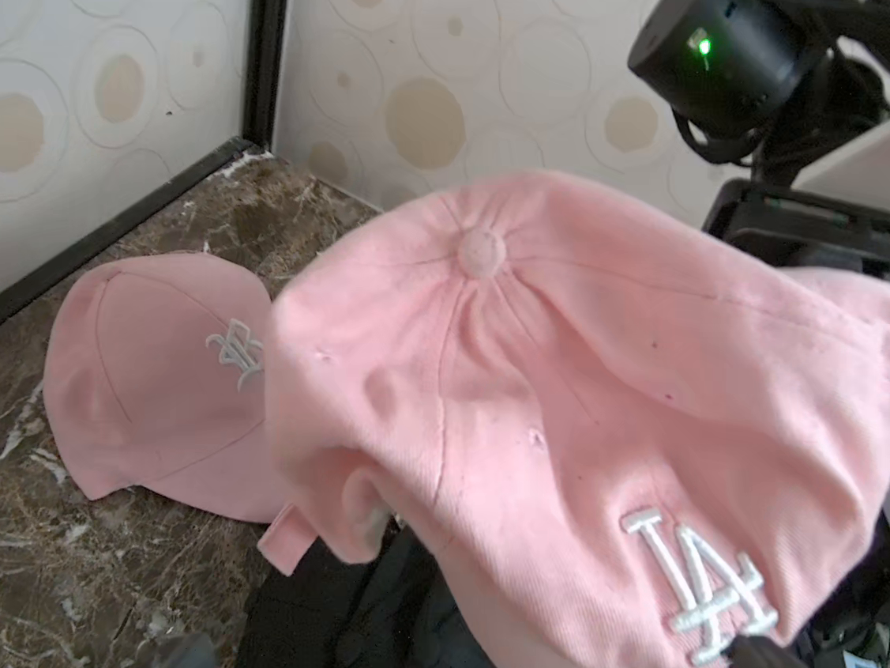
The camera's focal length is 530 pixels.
- Does the pink cap at pixel column 154, row 353 have to be pushed rightward to align with the gripper, assuming the gripper remains in place? Reply YES or NO.
- YES.
- To line up with the gripper, should the brim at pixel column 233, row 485 travel right or left across the picture?
- Right.
- With respect to the pink cap at pixel column 154, row 353, does the brim appear down or up in the frame?
- Down.
